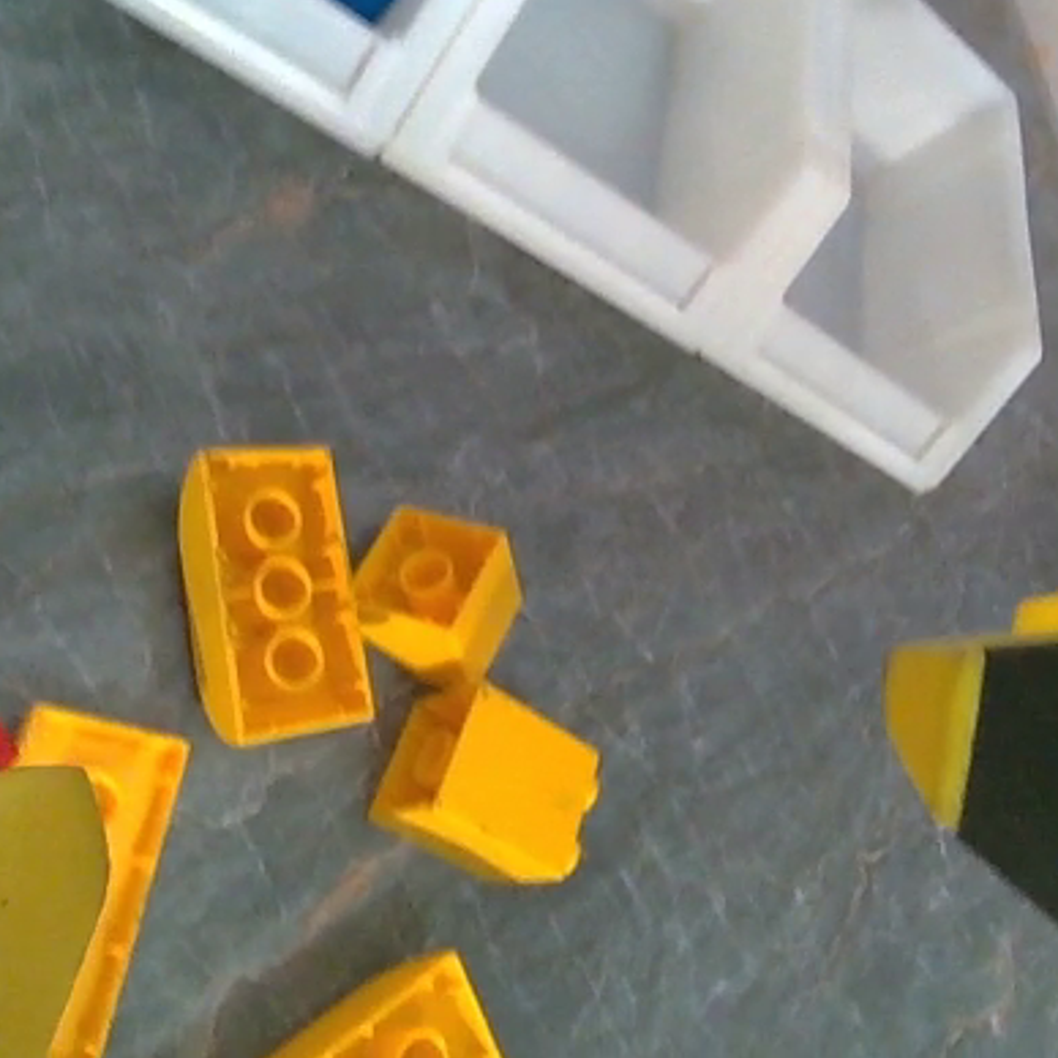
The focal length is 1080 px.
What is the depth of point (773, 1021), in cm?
31.1
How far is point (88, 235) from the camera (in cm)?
25.9
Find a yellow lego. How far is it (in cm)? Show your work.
Location: (282, 674)
Opposite edges: (244, 450), (293, 735)
Apparent size = sqrt((293 - 244)^2 + (735 - 450)^2) = 289 px
Actual size ≈ 6.4 cm
Depth = focal length * actual size / apparent size = 1080 * 6.4 / 289 = 23.9 cm
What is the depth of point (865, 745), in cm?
37.8
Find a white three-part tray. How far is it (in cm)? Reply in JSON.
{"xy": [639, 61], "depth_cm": 42.4}
